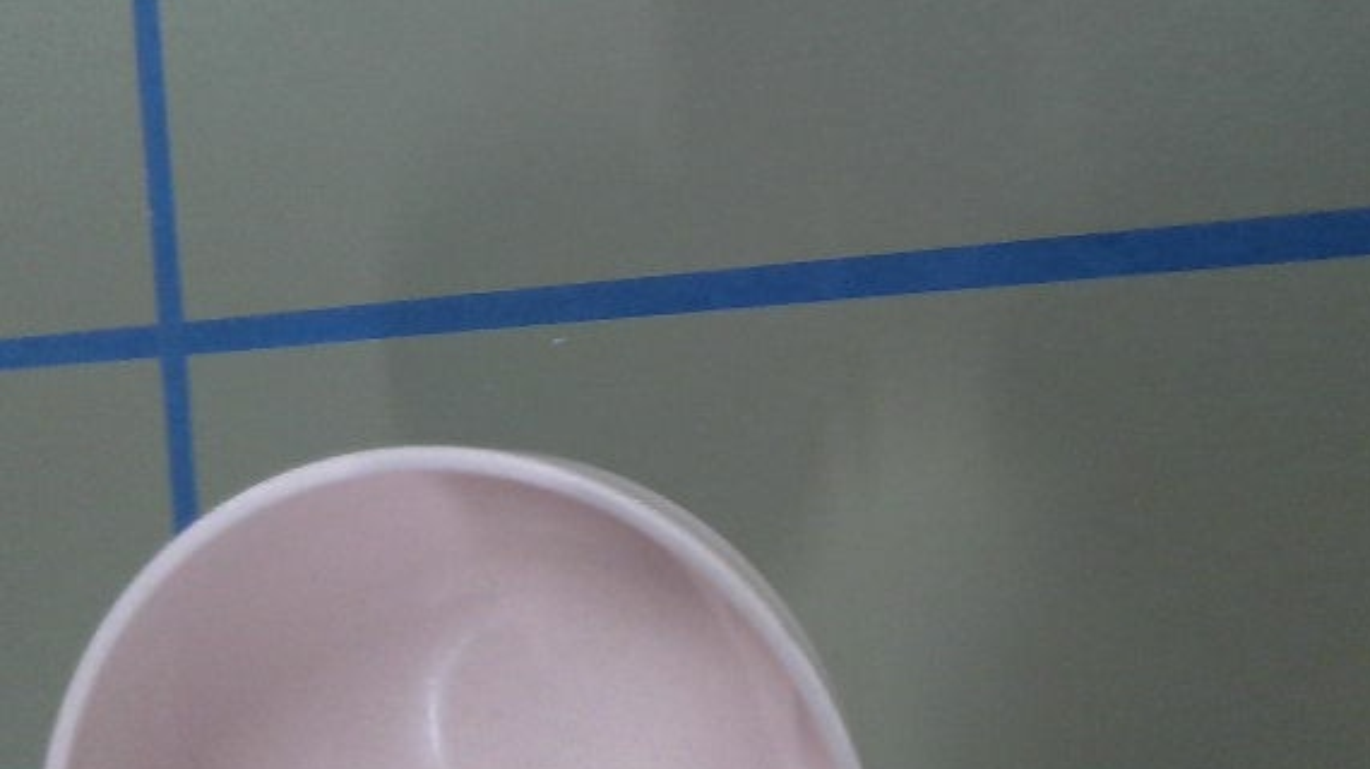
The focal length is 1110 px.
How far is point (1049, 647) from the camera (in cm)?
25.1
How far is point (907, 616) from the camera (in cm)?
26.1
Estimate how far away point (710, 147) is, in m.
0.278
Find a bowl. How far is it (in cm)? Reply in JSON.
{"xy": [460, 690], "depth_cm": 20.3}
